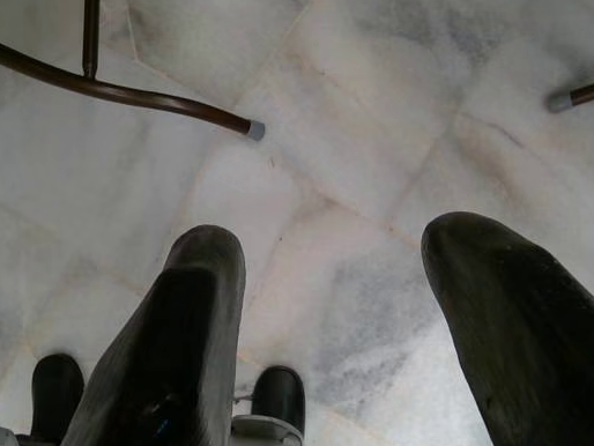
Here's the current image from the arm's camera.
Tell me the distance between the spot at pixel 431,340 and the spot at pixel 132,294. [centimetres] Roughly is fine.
42
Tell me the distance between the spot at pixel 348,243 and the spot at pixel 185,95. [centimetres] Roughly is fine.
33
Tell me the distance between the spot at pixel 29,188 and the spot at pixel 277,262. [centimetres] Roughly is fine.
39
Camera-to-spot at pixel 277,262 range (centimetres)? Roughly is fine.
65
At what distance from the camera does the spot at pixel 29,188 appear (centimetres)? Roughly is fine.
68
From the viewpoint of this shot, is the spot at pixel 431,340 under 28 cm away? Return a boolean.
false
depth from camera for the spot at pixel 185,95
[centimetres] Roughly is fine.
69
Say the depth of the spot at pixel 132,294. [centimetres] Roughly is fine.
65
